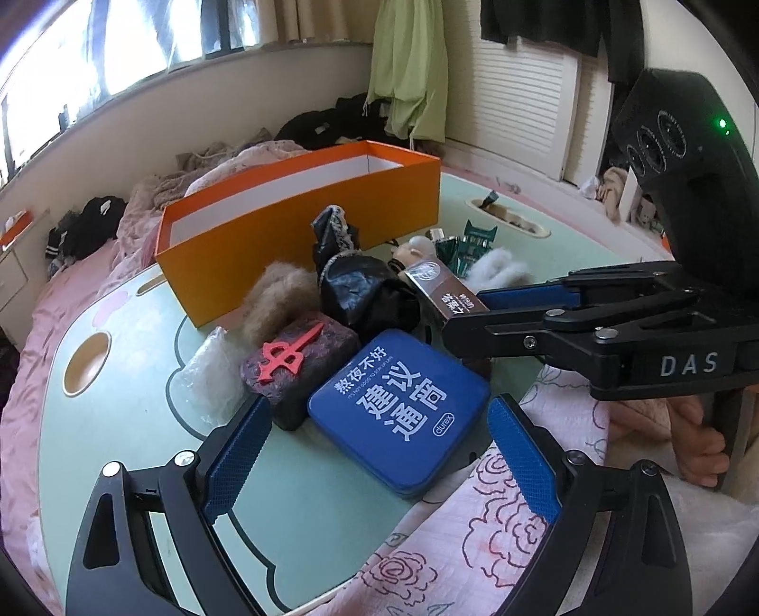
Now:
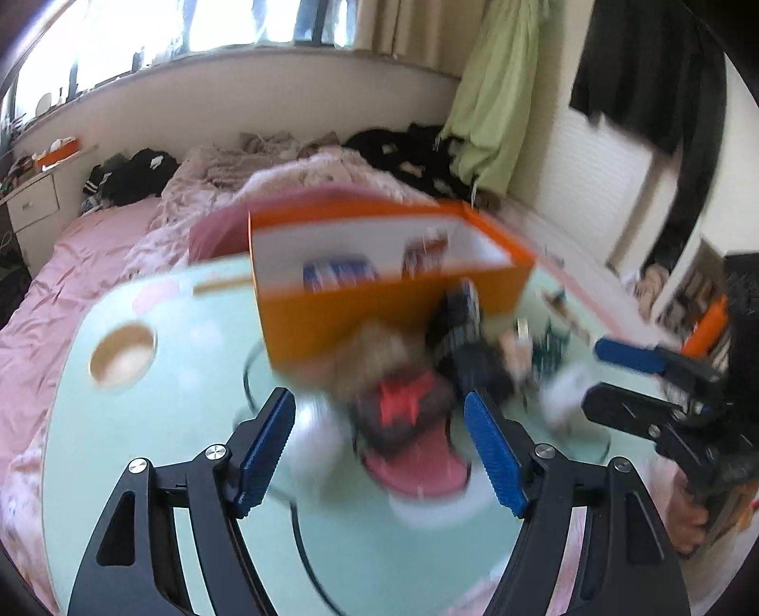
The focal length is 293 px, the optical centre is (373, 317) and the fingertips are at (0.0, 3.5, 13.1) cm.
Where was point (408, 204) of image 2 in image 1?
[315, 155]
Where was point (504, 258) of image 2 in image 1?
[396, 166]
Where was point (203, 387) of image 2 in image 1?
[144, 362]
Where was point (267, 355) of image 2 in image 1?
[189, 318]
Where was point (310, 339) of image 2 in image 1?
[220, 292]
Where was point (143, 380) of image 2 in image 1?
[103, 375]
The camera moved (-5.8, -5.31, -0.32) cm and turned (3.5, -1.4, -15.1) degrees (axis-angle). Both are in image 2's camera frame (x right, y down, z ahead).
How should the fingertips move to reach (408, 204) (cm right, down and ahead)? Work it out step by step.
Match in image 1: (315, 155)
Lens distortion: too large to triangulate
Depth by eye ≈ 31.8 cm
Right of the camera ≈ 4.0 cm
Down from the camera ≈ -13.0 cm
From the fingertips = (right, down, depth) − fingertips = (4.0, -13.0, 31.8) − (0.0, 3.5, 13.1) = (4.0, -16.5, 18.7) cm
If I closed now, would that point be between the fingertips? no
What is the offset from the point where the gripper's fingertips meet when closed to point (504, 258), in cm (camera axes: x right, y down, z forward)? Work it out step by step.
Match in image 1: (396, 166)
Lens distortion: too large to triangulate
Depth by eye ≈ 28.6 cm
Right of the camera ≈ 13.9 cm
Down from the camera ≈ -6.2 cm
From the fingertips = (right, down, depth) − fingertips = (13.9, -6.2, 28.6) − (0.0, 3.5, 13.1) = (13.9, -9.7, 15.5) cm
If I closed now, would that point be between the fingertips? no
